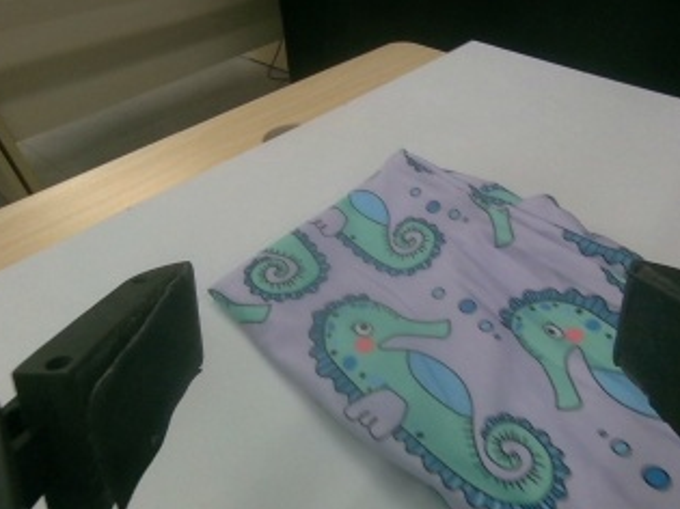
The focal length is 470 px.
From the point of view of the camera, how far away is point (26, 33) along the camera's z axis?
3.727 feet

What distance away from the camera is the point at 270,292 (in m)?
0.23

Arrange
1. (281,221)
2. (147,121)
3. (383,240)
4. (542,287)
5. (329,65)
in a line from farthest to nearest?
(147,121) > (329,65) > (281,221) > (383,240) > (542,287)

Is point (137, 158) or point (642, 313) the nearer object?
point (642, 313)

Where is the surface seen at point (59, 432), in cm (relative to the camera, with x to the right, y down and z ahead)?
(-3.6, 2.3, 6.2)

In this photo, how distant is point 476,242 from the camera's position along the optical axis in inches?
9.74

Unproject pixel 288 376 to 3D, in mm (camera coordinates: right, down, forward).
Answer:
(-23, 55, 212)

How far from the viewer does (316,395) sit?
0.20 metres

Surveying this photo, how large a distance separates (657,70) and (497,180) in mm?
589

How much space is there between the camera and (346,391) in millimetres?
192

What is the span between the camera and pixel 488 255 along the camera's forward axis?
241 mm

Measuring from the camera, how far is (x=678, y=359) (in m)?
0.08

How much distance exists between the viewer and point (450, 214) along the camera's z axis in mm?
262

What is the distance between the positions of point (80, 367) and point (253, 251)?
0.705 feet

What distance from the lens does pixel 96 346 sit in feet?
0.21

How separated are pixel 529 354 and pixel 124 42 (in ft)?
4.71

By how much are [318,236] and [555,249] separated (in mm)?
125

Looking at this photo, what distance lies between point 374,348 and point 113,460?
148 millimetres

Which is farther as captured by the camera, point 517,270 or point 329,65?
point 329,65

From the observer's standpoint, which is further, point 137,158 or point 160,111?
point 160,111

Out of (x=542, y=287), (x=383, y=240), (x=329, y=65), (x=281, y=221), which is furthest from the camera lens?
(x=329, y=65)

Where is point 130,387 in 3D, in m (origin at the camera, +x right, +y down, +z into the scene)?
(-0.031, 0.020, 0.070)

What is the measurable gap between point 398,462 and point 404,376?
0.123 ft
